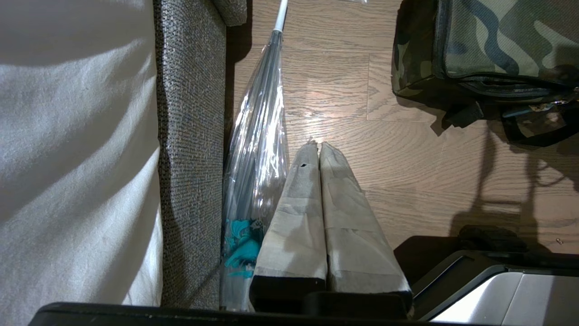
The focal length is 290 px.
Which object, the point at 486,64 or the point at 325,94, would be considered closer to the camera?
the point at 486,64

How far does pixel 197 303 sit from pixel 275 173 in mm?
252

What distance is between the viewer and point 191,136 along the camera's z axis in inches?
12.53

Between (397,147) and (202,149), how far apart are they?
1.262 ft

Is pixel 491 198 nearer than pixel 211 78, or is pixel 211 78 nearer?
pixel 211 78

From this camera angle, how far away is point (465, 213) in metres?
0.57

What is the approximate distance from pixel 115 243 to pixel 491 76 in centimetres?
47.4

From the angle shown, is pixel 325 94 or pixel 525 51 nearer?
pixel 525 51

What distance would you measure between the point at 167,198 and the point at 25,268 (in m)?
0.14

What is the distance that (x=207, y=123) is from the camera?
372mm

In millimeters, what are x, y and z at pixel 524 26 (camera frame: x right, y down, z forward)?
(315, -187, 389)

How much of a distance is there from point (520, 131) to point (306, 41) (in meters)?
0.45

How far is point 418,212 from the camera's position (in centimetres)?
57.7

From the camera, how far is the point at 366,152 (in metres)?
0.58

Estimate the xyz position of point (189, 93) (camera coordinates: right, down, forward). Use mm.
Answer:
(-105, -77, 308)

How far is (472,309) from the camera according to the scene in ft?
1.09

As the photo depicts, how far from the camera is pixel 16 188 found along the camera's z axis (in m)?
0.13

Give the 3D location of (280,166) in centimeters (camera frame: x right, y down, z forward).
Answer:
(-1.6, -0.2, 54.8)

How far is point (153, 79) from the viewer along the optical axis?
0.810 feet

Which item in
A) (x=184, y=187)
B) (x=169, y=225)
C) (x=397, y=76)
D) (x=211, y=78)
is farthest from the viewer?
(x=397, y=76)

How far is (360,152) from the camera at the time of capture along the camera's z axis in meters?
0.58

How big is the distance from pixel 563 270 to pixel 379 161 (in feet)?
1.01

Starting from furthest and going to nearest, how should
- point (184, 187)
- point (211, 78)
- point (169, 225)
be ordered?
point (211, 78) → point (184, 187) → point (169, 225)
